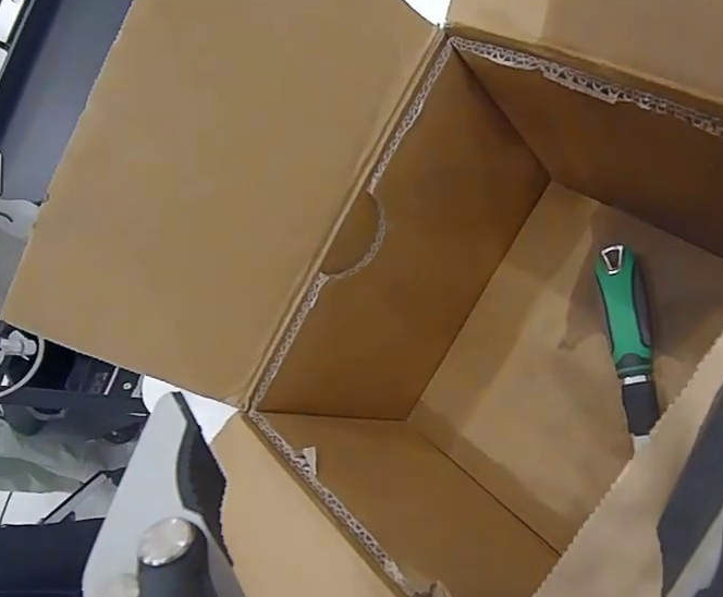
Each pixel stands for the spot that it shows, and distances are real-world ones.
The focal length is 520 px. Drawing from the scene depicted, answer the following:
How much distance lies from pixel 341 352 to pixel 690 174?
21.6cm

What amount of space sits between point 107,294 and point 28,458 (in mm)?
1499

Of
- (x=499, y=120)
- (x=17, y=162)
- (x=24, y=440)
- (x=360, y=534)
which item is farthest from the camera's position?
(x=24, y=440)

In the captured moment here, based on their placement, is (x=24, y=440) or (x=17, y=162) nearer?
(x=17, y=162)

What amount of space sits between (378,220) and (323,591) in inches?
7.24

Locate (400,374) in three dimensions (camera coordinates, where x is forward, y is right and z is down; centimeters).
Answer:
(38.0, 2.7, 5.8)

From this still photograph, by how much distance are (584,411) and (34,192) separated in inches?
24.51

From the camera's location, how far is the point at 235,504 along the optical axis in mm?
281

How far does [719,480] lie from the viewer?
0.071 m

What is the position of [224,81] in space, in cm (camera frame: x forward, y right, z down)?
(25.9, -6.0, -9.6)

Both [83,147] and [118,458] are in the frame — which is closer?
[83,147]

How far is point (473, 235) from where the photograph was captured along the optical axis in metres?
0.355

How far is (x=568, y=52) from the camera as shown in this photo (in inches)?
8.24

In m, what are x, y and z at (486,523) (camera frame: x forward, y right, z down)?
(0.308, 0.075, 0.141)

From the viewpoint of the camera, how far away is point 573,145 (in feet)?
0.942

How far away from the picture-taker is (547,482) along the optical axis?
333mm

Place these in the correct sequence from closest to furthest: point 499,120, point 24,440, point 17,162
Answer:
point 499,120, point 17,162, point 24,440

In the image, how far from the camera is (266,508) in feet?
0.890

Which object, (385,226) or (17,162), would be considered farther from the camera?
(17,162)

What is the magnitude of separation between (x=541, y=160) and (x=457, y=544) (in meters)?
0.250

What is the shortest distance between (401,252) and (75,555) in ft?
2.903

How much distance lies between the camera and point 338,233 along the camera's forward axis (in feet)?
0.932

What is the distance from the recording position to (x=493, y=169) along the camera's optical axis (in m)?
0.332
